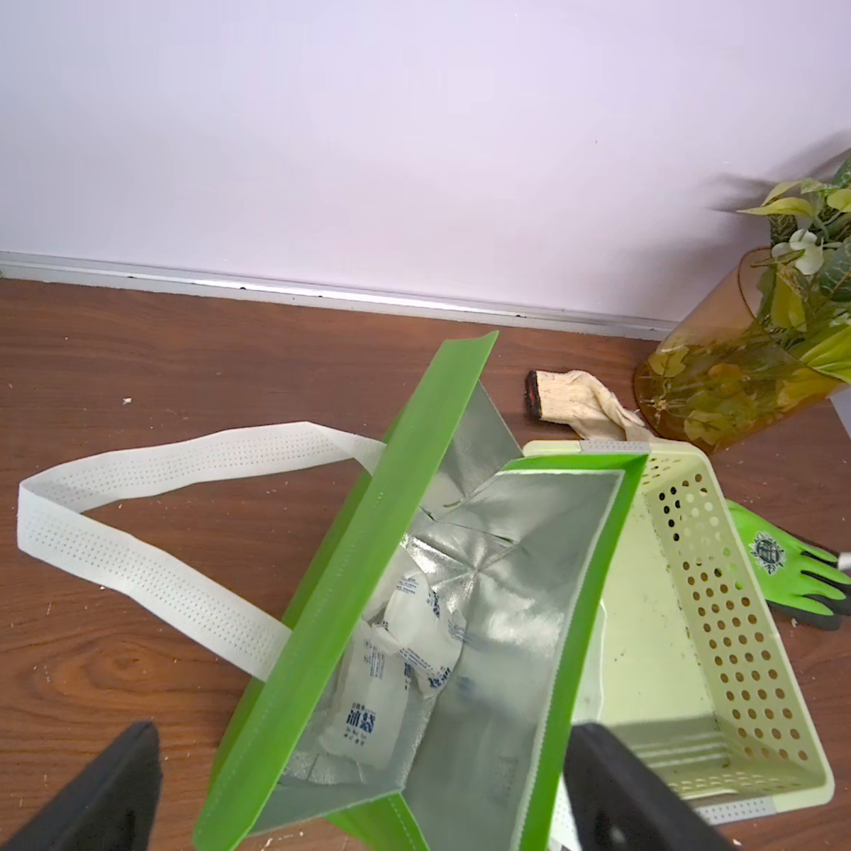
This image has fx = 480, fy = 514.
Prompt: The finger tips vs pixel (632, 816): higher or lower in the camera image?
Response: higher

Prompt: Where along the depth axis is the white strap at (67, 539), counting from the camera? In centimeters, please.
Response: approx. 21.0 cm

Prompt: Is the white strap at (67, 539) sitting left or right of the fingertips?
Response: left

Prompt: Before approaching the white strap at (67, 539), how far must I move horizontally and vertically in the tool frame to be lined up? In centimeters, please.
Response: left by 12.8 cm, then down by 3.7 cm

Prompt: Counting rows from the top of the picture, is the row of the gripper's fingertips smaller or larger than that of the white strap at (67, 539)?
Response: larger

